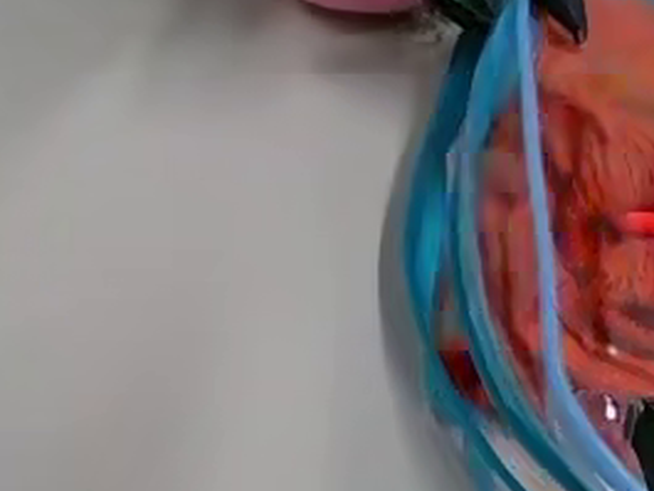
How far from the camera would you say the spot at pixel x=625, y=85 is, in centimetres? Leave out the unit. 29.2
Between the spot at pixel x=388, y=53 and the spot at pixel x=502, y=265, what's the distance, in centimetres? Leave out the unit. 13.1
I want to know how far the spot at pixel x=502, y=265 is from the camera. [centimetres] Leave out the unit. 23.8
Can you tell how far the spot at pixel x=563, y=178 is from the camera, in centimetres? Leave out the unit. 26.0
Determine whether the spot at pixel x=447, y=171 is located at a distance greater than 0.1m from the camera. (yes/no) Yes
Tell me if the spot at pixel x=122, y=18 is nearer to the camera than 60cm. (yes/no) Yes
